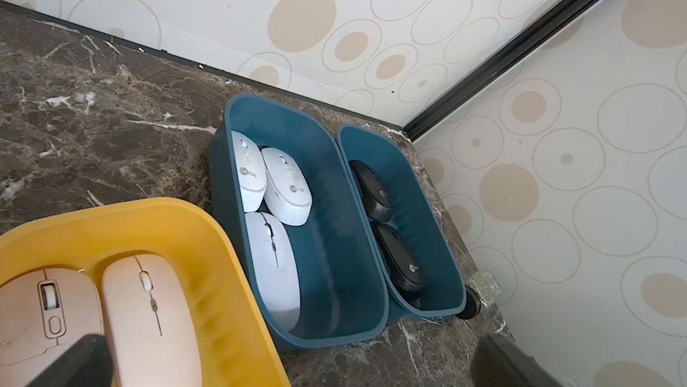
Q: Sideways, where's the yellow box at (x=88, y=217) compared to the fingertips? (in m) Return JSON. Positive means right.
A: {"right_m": -0.126}
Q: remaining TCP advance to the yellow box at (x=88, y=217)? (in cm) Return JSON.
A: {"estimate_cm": 12.4}
